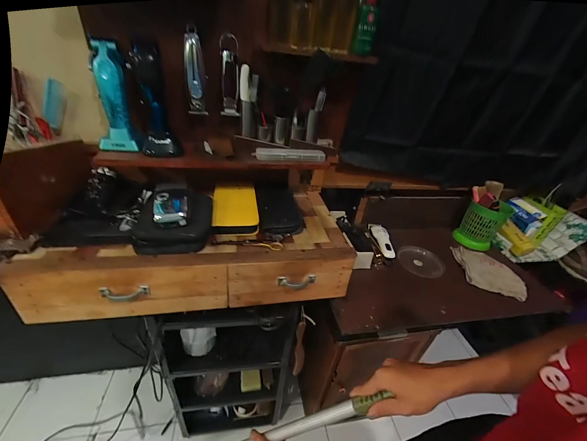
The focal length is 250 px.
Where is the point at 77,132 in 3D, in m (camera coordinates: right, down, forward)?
(-0.486, -0.197, 0.569)

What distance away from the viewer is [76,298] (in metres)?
0.420

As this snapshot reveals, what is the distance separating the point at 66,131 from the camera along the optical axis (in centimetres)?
56.2

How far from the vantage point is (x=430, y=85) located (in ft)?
1.925

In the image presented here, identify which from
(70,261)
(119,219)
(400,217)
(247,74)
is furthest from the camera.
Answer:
(400,217)

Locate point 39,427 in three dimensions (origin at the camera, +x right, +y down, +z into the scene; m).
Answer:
(-0.950, 0.773, 0.945)

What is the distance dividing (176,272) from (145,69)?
390 mm

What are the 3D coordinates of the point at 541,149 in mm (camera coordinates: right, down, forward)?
(775, -220, 791)

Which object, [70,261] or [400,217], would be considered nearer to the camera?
[70,261]

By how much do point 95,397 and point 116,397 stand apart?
0.080 meters

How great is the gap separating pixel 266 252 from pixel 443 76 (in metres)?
0.566

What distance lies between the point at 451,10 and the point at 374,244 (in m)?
0.578

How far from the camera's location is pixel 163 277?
430mm

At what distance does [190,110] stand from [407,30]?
491mm

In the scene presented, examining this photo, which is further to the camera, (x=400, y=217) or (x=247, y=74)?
(x=400, y=217)

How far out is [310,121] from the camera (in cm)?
57.9

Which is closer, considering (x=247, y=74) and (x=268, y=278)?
(x=268, y=278)

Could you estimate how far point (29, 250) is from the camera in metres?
0.415

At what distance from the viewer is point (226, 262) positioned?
0.441 metres

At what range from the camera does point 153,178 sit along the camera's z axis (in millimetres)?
651

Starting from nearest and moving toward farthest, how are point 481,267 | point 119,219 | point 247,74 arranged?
1. point 119,219
2. point 247,74
3. point 481,267

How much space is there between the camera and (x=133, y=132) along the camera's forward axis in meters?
0.527

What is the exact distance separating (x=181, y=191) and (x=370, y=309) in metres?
0.490
